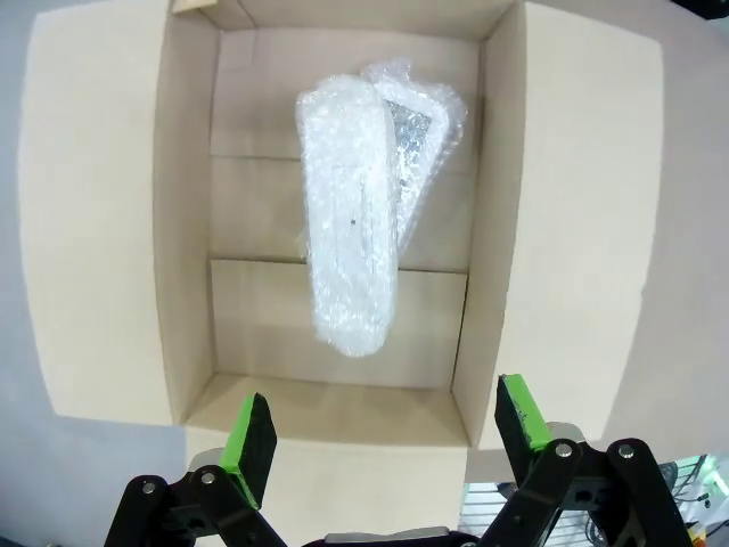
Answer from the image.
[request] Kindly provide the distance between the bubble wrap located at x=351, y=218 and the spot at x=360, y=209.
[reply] 0.7 cm.
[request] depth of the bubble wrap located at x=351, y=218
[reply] 23.7 cm.
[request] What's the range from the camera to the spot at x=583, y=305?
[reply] 27.6 cm.
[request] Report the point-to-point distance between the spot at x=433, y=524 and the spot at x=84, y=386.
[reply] 32.5 cm.
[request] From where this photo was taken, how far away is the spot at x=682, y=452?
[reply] 44.2 cm.
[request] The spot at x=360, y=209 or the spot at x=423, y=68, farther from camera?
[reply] The spot at x=423, y=68.
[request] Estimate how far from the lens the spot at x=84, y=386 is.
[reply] 29.0 cm.
